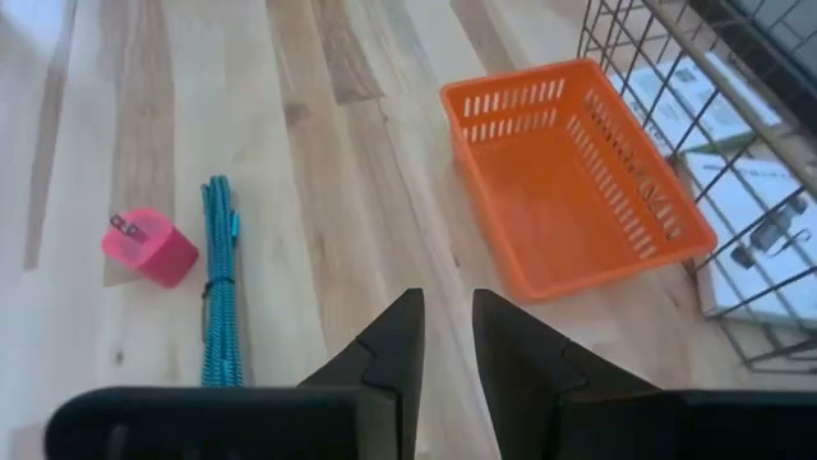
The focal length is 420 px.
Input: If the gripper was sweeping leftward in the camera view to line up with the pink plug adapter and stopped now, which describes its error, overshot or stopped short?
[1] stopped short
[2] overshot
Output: [1]
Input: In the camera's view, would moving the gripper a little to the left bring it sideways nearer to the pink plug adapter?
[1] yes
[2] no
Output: [1]
